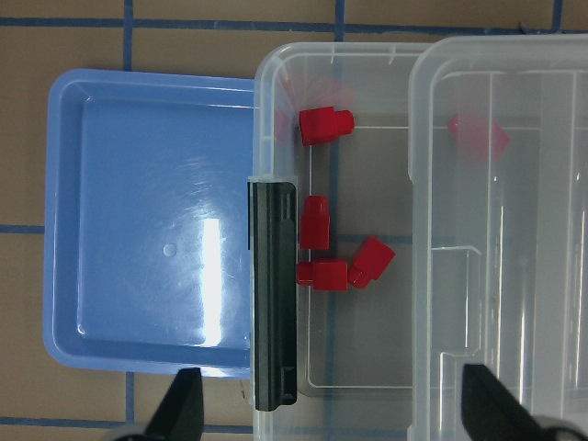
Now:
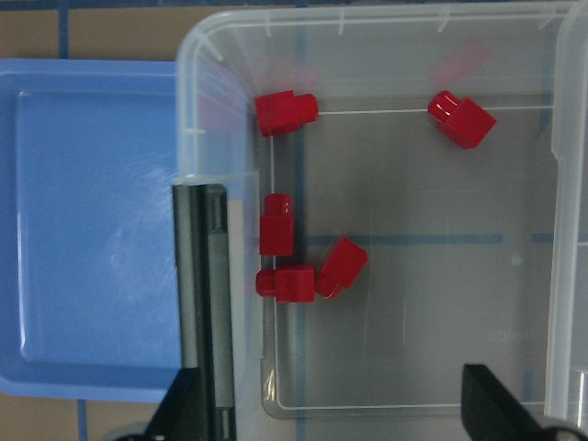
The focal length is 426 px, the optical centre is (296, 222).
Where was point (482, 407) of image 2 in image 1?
on the gripper
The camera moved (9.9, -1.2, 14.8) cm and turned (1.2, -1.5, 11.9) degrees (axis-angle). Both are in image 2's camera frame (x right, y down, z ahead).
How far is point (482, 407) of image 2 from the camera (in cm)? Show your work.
Match in image 1: it moves with the camera, so can't triangulate
Depth ≈ 12.8 cm
